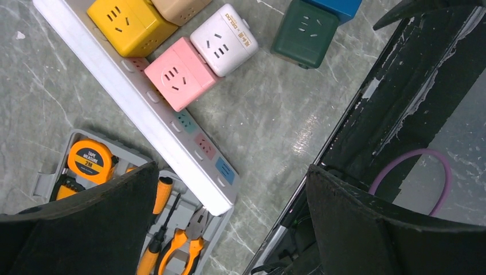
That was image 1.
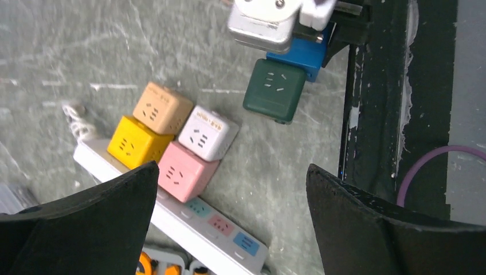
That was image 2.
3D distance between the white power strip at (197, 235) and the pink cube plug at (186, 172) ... 8 cm
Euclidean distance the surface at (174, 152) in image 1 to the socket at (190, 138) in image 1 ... 3 cm
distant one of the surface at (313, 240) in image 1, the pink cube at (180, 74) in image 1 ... The surface at (313, 240) in image 1
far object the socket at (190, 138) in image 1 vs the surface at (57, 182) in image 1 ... The surface at (57, 182) in image 1
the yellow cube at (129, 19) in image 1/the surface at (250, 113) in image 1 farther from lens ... The surface at (250, 113) in image 1
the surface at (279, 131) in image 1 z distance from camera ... 35 cm
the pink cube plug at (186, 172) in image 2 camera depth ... 32 cm
